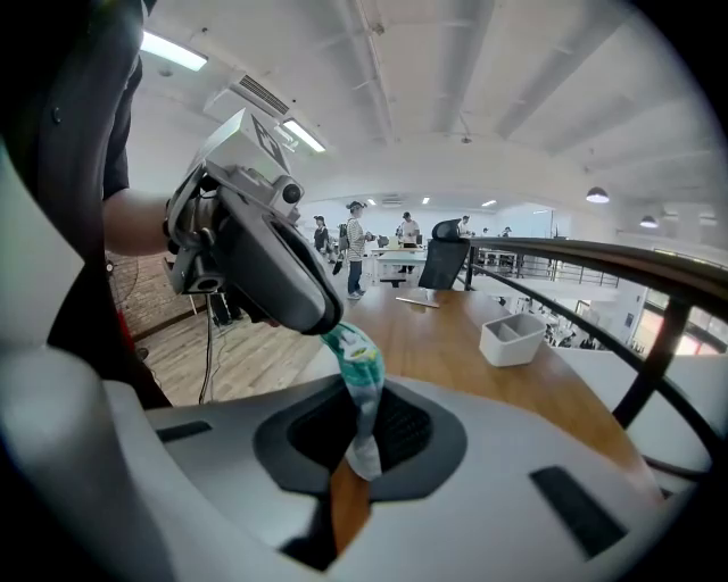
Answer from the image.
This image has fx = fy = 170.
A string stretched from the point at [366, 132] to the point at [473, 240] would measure 12 ft.
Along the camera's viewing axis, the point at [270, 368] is 4 ft out.
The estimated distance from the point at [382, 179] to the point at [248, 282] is 14 ft.
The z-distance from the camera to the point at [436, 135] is 10 ft.
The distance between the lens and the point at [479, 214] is 13 ft.
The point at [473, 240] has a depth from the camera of 3 ft.
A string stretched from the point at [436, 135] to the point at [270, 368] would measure 17 ft.
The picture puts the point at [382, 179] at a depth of 12 ft.
